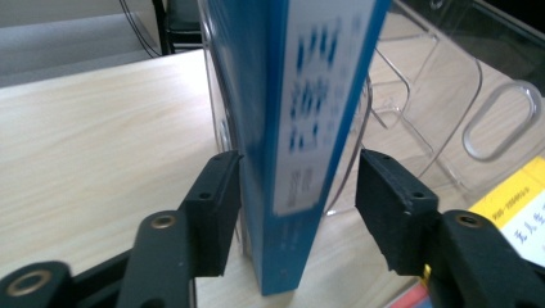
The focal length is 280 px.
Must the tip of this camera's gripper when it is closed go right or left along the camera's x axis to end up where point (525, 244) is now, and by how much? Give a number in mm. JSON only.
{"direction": "right", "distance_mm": 152}

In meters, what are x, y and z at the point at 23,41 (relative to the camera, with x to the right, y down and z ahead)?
(-1.194, -0.541, 1.330)

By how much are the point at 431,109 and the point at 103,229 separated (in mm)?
404

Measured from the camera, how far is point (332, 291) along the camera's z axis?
21.5 centimetres

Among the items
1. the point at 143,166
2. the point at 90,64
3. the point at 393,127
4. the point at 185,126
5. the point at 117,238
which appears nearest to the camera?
the point at 117,238

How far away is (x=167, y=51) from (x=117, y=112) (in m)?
0.746

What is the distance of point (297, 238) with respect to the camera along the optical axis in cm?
14.7

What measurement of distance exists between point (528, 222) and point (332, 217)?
0.137 metres

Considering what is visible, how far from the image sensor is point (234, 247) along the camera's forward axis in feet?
0.747

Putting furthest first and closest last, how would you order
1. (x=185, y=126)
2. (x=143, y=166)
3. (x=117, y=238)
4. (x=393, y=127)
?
(x=393, y=127) → (x=185, y=126) → (x=143, y=166) → (x=117, y=238)

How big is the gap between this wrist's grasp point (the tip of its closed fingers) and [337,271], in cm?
14.8

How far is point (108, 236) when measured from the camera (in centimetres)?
22.2

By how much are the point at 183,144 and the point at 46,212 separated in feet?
0.415

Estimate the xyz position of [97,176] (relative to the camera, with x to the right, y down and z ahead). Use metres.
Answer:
(-0.162, 0.020, 0.255)

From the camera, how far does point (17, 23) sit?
4.179 feet

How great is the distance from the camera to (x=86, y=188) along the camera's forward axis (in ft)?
0.809

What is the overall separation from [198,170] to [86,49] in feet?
4.890

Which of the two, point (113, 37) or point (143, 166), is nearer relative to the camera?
point (143, 166)

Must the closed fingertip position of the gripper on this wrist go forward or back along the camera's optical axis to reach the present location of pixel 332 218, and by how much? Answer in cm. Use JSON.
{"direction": "forward", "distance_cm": 14.1}

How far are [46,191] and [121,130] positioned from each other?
8.7cm

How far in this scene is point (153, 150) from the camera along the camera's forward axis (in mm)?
281

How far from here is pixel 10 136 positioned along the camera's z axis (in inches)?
10.67

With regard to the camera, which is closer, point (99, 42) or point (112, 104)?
point (112, 104)

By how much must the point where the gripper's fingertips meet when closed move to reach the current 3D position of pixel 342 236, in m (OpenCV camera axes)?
(0.052, 0.065, 0.132)

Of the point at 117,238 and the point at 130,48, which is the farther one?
the point at 130,48

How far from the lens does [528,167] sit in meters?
0.212

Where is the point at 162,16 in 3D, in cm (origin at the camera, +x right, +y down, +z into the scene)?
(-37.6, -47.3, 94.6)
